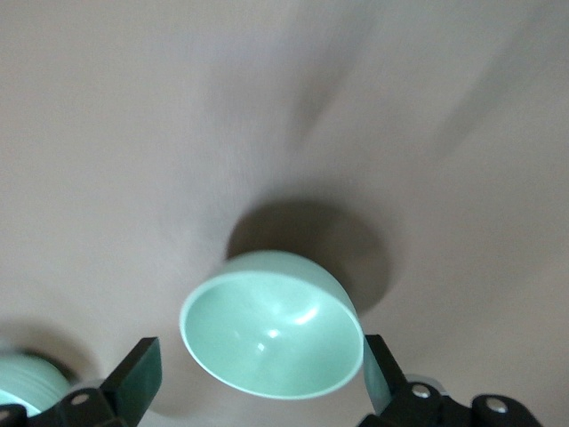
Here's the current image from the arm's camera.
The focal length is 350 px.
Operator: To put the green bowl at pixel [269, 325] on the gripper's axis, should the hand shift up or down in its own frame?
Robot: Down
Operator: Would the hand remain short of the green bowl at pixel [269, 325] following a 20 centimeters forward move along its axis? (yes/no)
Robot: No
